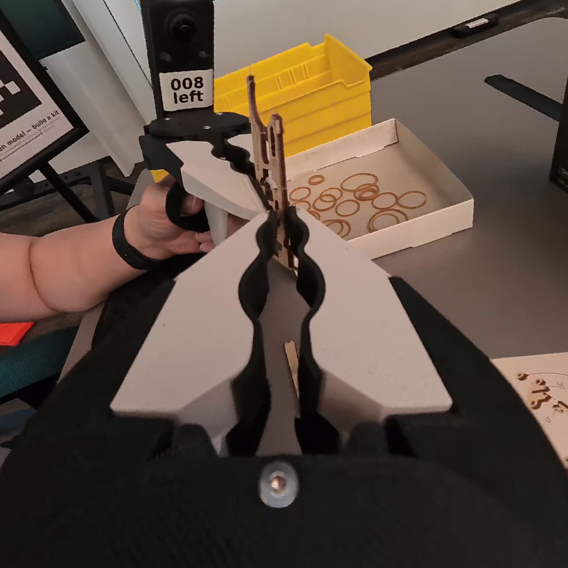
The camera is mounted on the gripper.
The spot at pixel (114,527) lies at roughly 5.1 centimetres from the camera.
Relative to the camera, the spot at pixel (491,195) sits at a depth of 33.0 centimetres.
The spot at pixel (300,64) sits 51.8 centimetres from the camera.
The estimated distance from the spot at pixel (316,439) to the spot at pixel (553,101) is 45.7 centimetres.
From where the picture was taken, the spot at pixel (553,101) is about 38.5 centimetres away.
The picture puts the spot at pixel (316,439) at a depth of 24.8 centimetres.
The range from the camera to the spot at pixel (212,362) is 7.5 centimetres.
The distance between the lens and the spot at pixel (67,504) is 5.6 centimetres.
